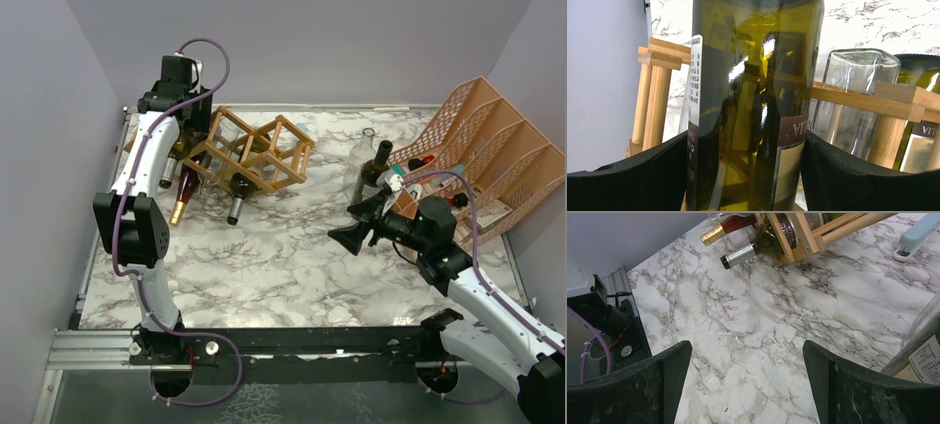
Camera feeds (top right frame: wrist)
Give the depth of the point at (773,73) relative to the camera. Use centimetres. Estimated at 8.2 cm.
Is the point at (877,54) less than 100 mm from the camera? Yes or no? no
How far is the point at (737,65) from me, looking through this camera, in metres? 0.080 m, roughly.
